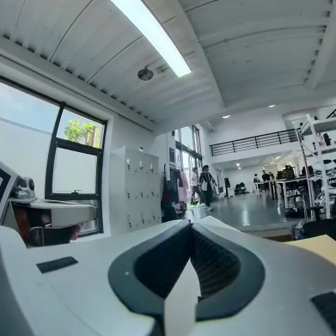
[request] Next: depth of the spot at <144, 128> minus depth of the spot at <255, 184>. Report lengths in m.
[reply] -0.73 meters
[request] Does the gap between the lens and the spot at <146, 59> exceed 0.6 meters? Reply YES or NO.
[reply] YES
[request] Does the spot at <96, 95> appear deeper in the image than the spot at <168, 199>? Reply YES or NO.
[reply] NO
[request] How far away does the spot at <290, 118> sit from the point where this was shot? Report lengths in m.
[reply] 3.02 meters
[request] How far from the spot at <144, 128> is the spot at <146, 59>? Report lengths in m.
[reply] 1.66 meters
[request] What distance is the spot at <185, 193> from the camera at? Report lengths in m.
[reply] 3.55 meters
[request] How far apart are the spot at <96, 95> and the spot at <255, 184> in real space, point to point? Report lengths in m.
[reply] 4.78 meters
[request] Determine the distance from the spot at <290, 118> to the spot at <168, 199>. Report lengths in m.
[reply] 4.74 meters
